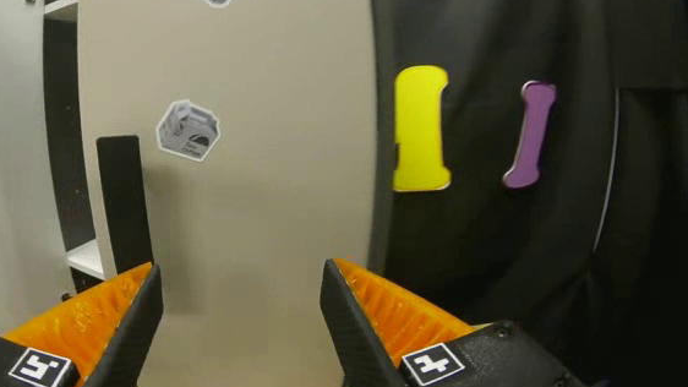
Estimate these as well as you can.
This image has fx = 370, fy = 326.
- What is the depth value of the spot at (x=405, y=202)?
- 34.1 inches.
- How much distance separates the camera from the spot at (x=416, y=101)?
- 30.8 inches.
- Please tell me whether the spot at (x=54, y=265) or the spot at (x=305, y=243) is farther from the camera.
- The spot at (x=54, y=265).
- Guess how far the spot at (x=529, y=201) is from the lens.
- 33.6 inches.
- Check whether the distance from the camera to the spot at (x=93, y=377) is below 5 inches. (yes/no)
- Yes.
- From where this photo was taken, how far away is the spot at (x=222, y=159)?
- 11.5 inches.
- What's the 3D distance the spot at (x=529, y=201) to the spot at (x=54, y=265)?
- 40.5 inches.
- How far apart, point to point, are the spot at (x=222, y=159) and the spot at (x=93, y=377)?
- 9.7 inches.
